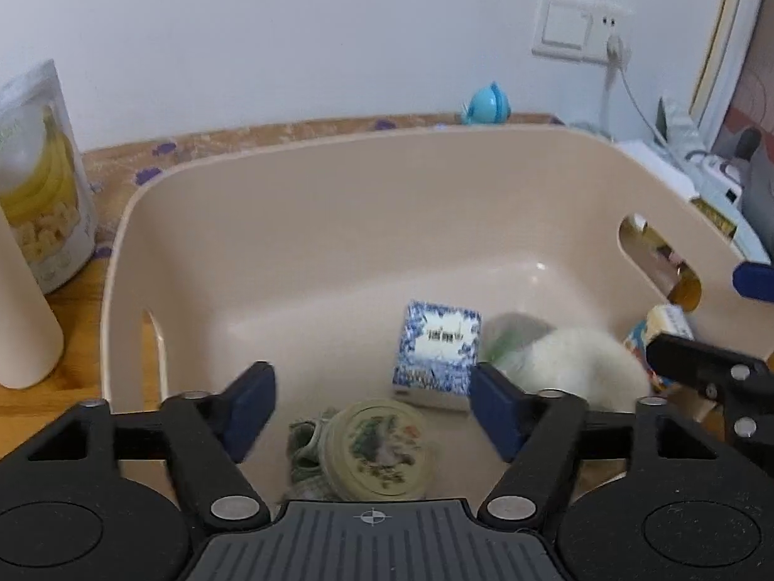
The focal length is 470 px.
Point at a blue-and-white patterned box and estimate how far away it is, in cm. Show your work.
Location: (436, 351)
Edge pixels: (399, 343), (477, 358)
Size in the image = √((477 - 399)² + (358 - 343)²) = 79 px
True size ≈ 4.6 cm
Distance = focal length × true size / size in the image = 470 × 4.6 / 79 = 27.4 cm
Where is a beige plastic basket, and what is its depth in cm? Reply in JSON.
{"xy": [315, 149], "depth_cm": 24.5}
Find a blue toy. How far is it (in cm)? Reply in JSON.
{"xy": [489, 104], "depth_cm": 47.2}
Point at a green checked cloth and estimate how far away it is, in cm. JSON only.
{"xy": [307, 451], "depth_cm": 19.3}
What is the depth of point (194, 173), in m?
0.223
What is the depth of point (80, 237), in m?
0.318
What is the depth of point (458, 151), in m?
0.277
